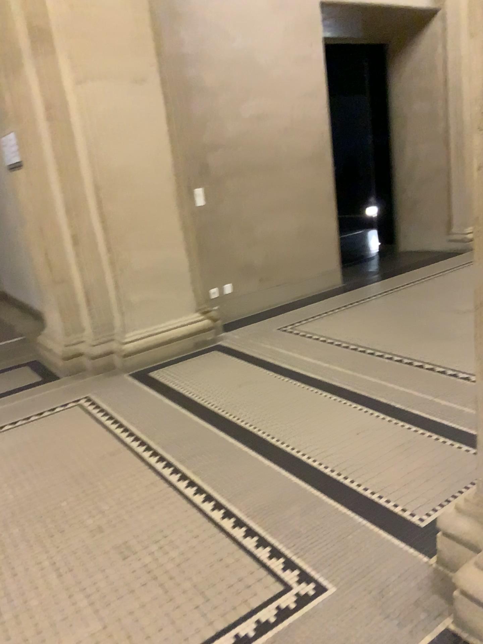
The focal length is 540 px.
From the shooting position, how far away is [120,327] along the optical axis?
412 cm

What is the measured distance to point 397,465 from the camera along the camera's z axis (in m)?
2.37

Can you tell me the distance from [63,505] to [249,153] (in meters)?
3.54

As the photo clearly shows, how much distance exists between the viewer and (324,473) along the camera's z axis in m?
2.39

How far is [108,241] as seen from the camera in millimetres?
3939

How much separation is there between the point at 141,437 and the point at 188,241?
1.94 m

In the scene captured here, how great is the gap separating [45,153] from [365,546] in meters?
3.30

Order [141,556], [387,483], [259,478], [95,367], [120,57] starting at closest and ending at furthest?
[141,556] < [387,483] < [259,478] < [120,57] < [95,367]

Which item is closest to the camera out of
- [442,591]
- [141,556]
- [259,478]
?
[442,591]

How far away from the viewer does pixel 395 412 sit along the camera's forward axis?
285 centimetres

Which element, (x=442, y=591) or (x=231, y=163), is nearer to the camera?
(x=442, y=591)

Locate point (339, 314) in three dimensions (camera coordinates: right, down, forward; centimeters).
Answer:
(87, 0, 467)

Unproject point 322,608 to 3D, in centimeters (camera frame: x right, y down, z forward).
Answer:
(26, 93, 169)

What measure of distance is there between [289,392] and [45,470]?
145 centimetres

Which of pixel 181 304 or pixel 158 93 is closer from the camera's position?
pixel 158 93

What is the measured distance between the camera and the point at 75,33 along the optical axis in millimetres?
3559

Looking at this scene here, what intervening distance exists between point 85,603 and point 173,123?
3.59m

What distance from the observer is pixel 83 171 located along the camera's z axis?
3791mm

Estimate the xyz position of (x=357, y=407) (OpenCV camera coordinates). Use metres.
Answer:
(0.65, 0.51, 2.98)

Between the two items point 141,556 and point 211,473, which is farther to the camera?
point 211,473

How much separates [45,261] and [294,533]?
3.03 metres

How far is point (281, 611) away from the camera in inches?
66.6

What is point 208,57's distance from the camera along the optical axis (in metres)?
4.55
